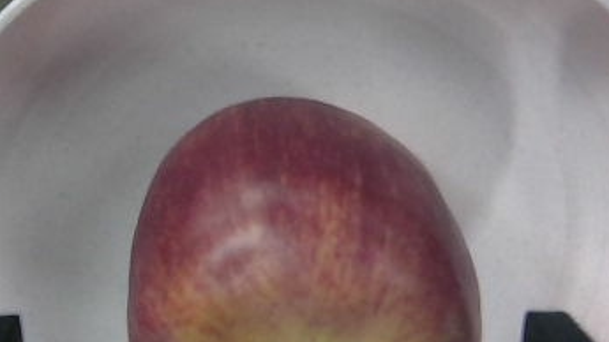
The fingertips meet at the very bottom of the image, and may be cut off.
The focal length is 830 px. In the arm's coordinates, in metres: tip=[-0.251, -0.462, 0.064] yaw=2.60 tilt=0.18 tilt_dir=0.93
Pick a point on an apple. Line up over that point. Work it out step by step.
Apple: at (304, 286)
Spot straight below the gripper: (269, 332)
Error right in the image ≈ 0.005 m
Error up in the image ≈ 0.016 m
Image right, in the arm's axes = (cos(yaw), sin(yaw)) = (cos(2.60), sin(2.60)) = (-0.857, 0.516)
Image up, in the arm's axes = (-sin(yaw), cos(yaw)) = (-0.516, -0.857)
Move = error right × image right + error up × image up = 0.005 × (-0.857, 0.516) + 0.016 × (-0.516, -0.857) = (-0.013, -0.011) m
Goal = tip + move = (-0.251, -0.462) + (-0.013, -0.011) = (-0.264, -0.473) m
Distance to move = √((-0.013)² + (-0.011)²) = 0.017 m
Lined up before moving (within 0.02 m)? 0.017 < 0.02, so yes
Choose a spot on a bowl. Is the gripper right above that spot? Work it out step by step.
Bowl: at (405, 11)
Spot straight below the gripper: (269, 332)
Error right in the image ≈ 0.032 m
Error up in the image ≈ 0.050 m
Image right, in the arm's axes = (cos(yaw), sin(yaw)) = (cos(2.60), sin(2.60)) = (-0.857, 0.516)
Image up, in the arm's axes = (-sin(yaw), cos(yaw)) = (-0.516, -0.857)
Move = error right × image right + error up × image up = 0.032 × (-0.857, 0.516) + 0.050 × (-0.516, -0.857) = (-0.053, -0.026) m
Goal = tip + move = (-0.251, -0.462) + (-0.053, -0.026) = (-0.304, -0.488) m
Distance to move = √((-0.053)² + (-0.026)²) = 0.059 m
Lined up (within 0.02 m)? 0.059 ≥ 0.02, so no
